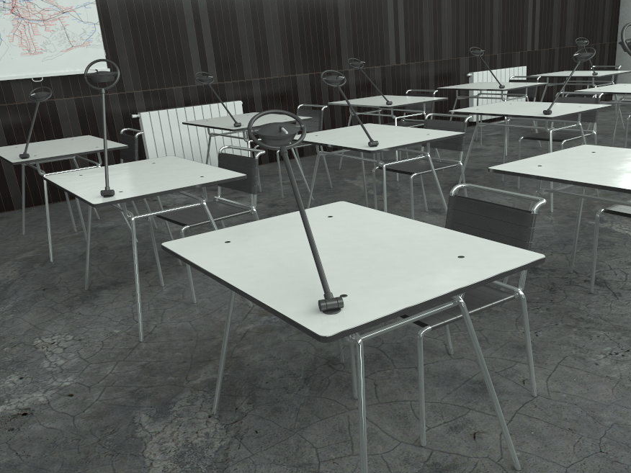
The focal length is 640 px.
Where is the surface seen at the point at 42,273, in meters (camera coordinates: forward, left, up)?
(3.87, 1.63, -0.23)

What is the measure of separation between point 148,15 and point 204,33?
56 cm

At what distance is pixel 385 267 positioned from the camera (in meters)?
1.62

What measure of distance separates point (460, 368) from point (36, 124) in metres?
4.53

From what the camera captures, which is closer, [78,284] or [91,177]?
[91,177]

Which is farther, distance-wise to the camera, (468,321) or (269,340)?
(269,340)

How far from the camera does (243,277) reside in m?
1.63

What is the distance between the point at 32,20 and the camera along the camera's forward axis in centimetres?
527

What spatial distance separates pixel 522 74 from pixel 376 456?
25.7 ft

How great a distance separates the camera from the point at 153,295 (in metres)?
3.39

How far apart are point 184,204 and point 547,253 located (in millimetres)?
3029

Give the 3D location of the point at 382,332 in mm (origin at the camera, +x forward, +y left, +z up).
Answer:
(1554, -165, -234)

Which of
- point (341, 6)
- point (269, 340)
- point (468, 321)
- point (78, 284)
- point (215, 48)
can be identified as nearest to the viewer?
point (468, 321)

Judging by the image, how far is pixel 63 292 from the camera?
3.54 metres

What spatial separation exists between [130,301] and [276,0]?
4276mm

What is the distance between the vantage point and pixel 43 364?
8.92 ft

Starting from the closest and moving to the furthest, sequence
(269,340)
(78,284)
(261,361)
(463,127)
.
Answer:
(261,361) < (269,340) < (78,284) < (463,127)

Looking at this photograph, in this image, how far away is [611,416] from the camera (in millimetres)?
2038

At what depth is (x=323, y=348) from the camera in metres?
2.66

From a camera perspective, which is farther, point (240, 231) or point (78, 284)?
point (78, 284)

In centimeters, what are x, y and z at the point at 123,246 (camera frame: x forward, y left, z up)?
(430, 128, -7)

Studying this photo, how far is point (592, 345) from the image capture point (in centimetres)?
249

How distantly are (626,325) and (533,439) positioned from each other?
0.95 m
